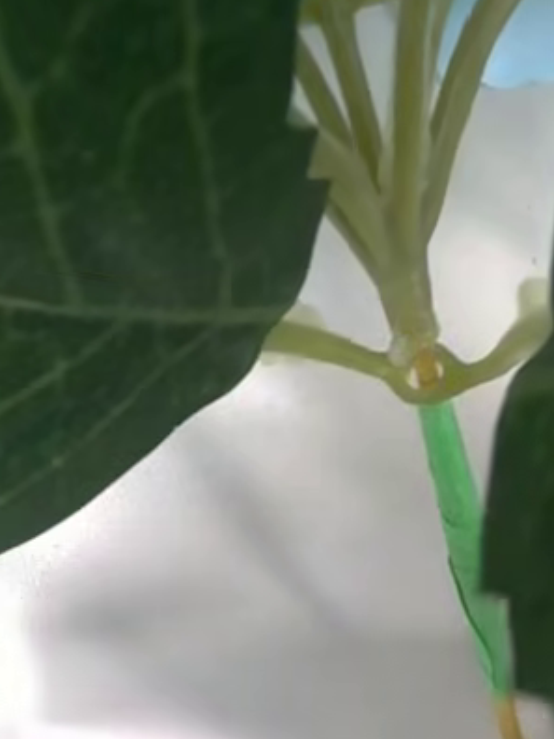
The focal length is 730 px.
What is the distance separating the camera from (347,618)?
4.49 inches

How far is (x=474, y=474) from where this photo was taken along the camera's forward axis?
10.9 centimetres

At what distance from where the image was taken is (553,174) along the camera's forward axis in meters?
0.10

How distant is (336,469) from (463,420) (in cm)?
2.0

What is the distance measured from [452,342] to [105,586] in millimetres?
64

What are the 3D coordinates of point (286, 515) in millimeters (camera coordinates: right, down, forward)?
(1, 22, 110)

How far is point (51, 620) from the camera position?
11.5 centimetres

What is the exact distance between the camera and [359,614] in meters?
0.11

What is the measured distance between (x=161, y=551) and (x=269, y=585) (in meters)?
0.02

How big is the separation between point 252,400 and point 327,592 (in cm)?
3.3

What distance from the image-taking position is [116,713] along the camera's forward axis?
11.8 centimetres

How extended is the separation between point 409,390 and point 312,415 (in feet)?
0.05

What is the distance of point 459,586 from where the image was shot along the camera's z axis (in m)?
0.11

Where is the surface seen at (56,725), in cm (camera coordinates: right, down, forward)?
(-3.6, 5.8, 11.9)

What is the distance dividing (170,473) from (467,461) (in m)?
0.04

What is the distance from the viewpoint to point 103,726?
4.67 inches

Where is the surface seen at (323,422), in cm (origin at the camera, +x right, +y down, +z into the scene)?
(0.7, 0.8, 10.7)

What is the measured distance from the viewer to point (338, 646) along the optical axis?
115 mm
